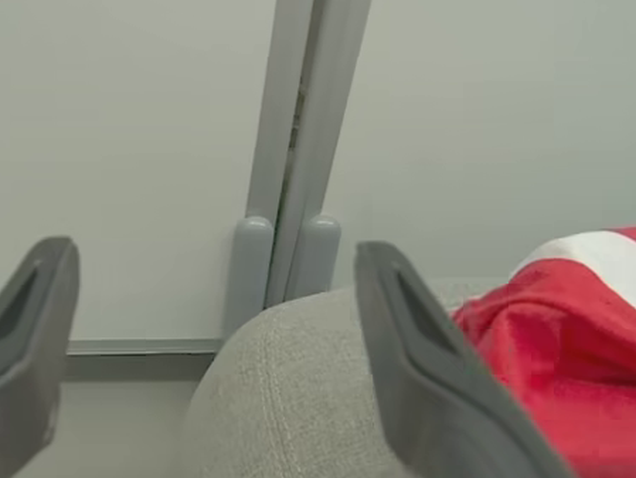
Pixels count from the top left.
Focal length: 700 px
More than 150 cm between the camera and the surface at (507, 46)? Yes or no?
no
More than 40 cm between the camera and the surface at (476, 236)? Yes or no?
yes
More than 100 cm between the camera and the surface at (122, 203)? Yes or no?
no
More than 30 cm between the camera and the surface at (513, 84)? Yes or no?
yes
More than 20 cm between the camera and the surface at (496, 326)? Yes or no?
yes
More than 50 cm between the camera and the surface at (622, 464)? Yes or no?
no
